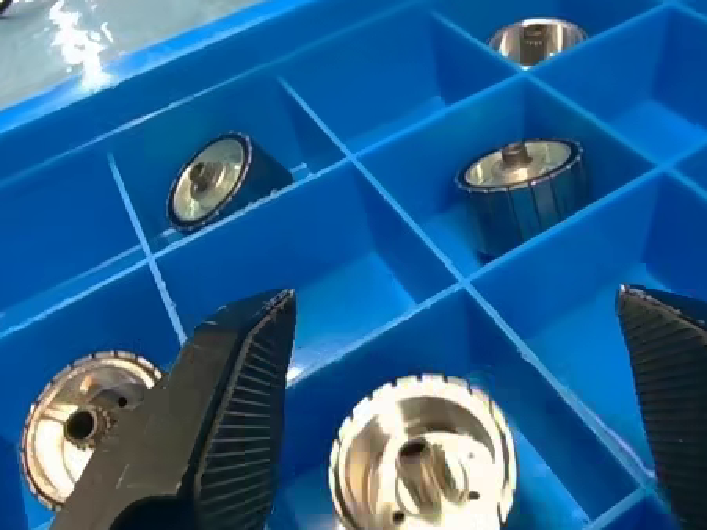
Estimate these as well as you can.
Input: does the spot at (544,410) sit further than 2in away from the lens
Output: Yes.
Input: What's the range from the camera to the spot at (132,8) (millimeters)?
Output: Its depth is about 322mm.
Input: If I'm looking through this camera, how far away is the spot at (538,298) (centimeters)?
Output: 15cm.
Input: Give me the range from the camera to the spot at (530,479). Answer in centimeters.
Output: Looks like 14cm.
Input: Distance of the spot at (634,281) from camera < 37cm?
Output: Yes.
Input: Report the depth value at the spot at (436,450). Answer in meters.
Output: Looks like 0.12m.
